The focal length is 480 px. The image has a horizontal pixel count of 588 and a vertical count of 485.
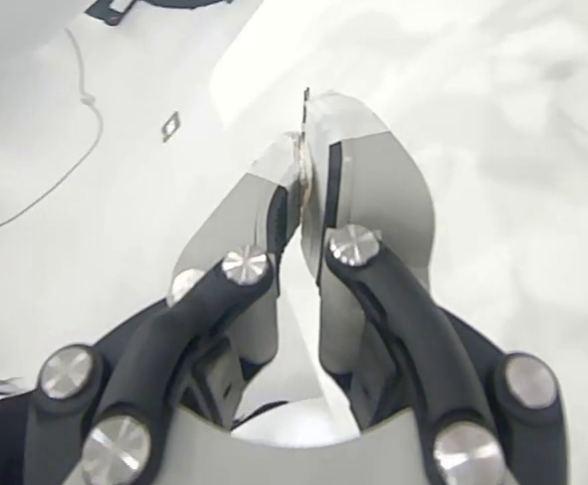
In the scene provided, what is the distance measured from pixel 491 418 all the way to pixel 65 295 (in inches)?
110.62

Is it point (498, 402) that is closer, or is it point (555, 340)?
point (498, 402)

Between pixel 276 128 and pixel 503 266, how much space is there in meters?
0.22

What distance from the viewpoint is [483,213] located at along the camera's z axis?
0.797 feet

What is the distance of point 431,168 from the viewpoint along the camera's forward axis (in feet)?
0.89

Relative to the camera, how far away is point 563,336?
8.16 inches

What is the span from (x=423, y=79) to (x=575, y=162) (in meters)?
0.11

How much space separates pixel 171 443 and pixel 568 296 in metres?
0.19

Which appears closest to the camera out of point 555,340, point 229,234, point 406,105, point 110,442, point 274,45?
point 110,442

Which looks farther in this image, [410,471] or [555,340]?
[555,340]

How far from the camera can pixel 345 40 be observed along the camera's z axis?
14.05 inches

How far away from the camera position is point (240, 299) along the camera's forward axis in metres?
0.08

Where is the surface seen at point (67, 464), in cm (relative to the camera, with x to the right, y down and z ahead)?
(-2.9, 2.9, 6.7)

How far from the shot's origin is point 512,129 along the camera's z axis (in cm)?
24.1

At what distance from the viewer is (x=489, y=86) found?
25.6 centimetres

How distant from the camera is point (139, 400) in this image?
6.8 centimetres

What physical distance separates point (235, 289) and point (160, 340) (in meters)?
0.01

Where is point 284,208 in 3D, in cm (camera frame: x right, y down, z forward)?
(-0.2, -0.8, 10.4)

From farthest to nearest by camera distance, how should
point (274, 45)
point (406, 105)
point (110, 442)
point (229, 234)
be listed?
point (274, 45) > point (406, 105) > point (229, 234) > point (110, 442)

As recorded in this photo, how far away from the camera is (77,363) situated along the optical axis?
0.249 feet

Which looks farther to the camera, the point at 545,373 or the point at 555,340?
the point at 555,340

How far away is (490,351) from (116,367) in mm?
58

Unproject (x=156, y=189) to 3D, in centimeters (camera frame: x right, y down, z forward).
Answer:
(-67.9, -27.2, 239.0)
